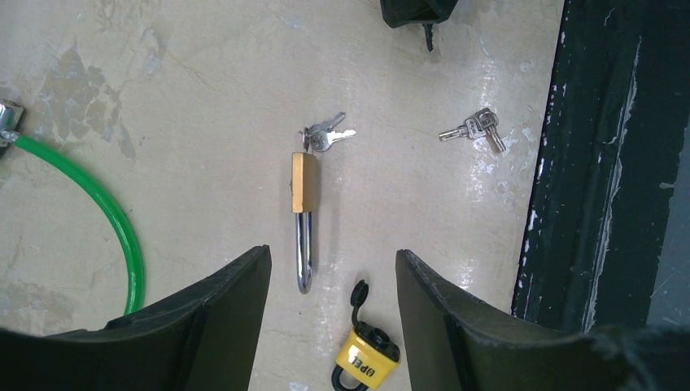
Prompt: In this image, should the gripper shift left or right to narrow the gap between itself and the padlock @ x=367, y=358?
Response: Right.

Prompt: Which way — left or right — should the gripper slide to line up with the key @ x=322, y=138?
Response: Left.

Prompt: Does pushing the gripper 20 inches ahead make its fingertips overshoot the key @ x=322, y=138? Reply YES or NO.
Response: YES.

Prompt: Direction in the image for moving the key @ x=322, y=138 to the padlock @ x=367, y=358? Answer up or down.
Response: Down.

